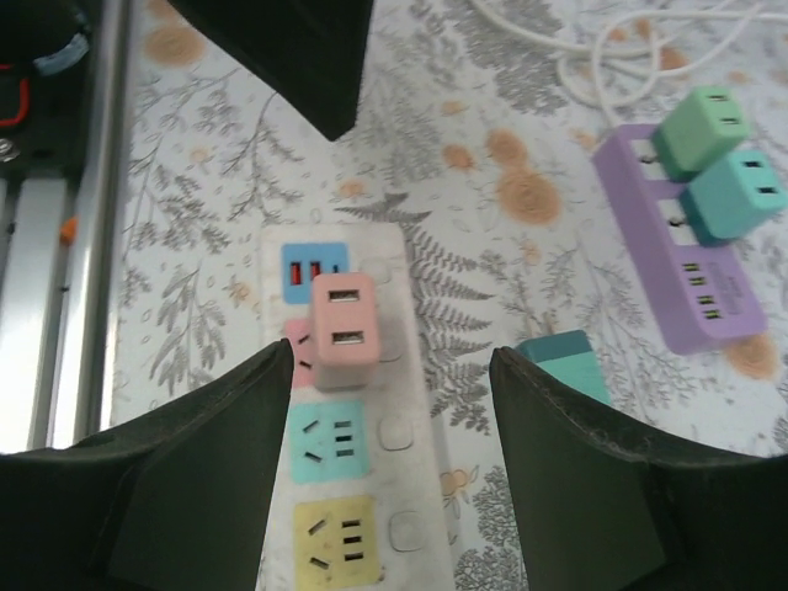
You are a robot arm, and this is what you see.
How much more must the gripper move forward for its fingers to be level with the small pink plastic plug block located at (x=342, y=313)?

3.7 cm in the pointing direction.

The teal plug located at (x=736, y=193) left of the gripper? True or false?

false

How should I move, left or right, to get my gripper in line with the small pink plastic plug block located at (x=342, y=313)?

Left, that's it.

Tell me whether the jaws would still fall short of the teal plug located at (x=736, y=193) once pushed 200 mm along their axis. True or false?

false

